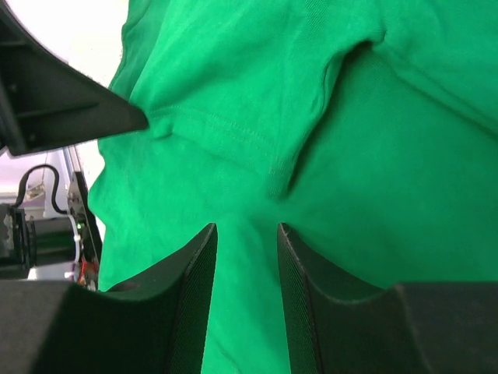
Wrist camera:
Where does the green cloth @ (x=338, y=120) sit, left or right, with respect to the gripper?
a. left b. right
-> b.
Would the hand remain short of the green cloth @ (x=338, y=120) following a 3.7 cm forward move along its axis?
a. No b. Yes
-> a.
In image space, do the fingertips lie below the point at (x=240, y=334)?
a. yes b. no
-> b.
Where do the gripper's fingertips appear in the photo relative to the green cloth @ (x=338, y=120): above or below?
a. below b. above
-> a.
